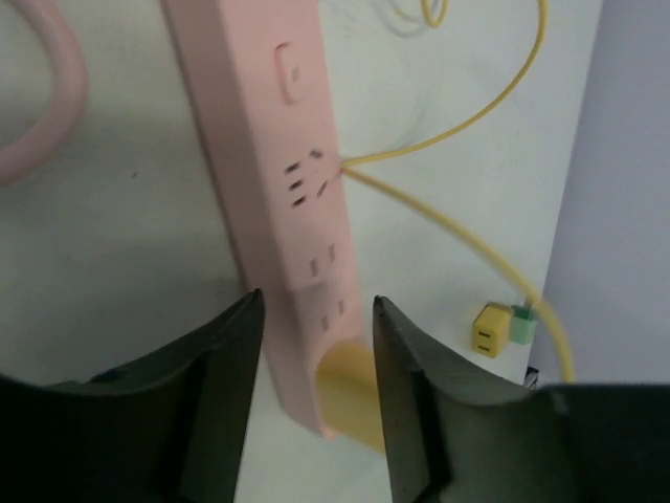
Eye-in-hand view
Operator: Suppose the pink power strip and the small yellow block near (492, 324) were aligned directly in front of the lens, one behind the other. Which would be hidden, the pink power strip or the small yellow block near (492, 324)?
Robot: the small yellow block
Operator: A person stands opposite the camera, facing it. Is 'reach right from the small yellow block near (492, 324)' the right advice for getting the pink power strip?
Robot: yes
Operator: Would a hand coming straight in from the right edge of the frame pass the pink power strip's horizontal position before reaching the small yellow block near (492, 324)'s?
Robot: no
Operator: Suppose a lens blur is added that grows stronger with distance from the camera. Which of the pink power strip or the small yellow block near (492, 324) would be more blurred?
Robot: the small yellow block
